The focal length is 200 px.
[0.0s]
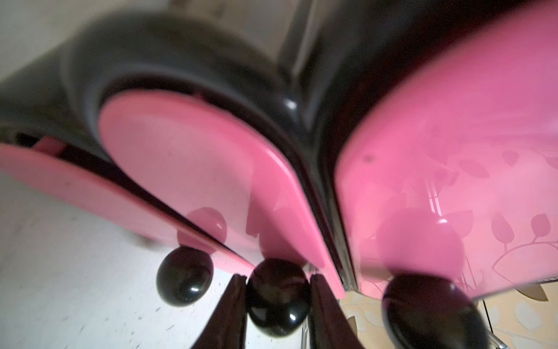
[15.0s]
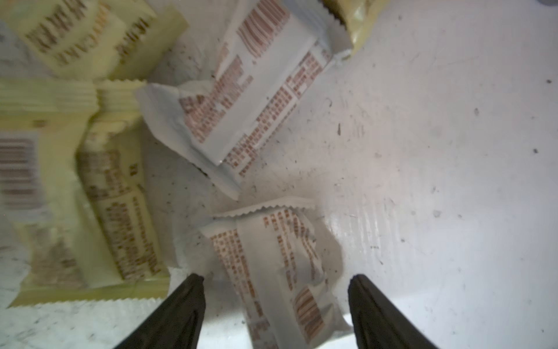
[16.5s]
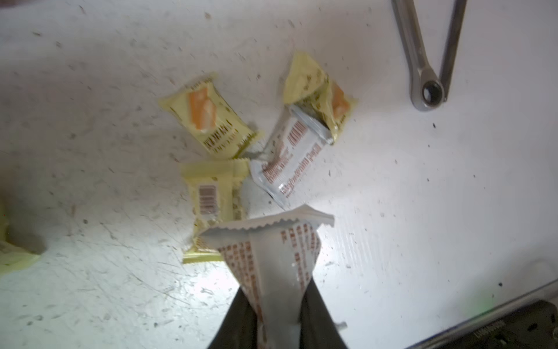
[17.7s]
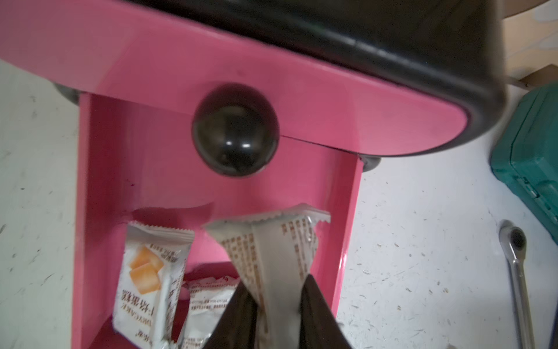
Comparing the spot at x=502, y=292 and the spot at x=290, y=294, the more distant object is the spot at x=502, y=292.
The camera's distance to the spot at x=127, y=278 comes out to 5.2 in.
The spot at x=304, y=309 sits 3.0 in from the camera.
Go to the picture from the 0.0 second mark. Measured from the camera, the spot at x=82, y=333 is 3.8 in away.
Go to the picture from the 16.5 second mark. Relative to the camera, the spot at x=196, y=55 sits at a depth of 6.8 in.
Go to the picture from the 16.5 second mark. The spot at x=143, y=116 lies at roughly 6.6 in from the camera.
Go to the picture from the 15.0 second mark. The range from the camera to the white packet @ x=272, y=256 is 3.3 in.
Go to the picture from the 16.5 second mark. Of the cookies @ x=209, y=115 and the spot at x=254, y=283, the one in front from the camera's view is the spot at x=254, y=283.
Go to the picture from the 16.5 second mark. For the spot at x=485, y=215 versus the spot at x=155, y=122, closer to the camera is the spot at x=155, y=122.
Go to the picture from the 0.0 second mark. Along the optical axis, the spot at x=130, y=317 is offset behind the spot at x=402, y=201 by 2.6 in.
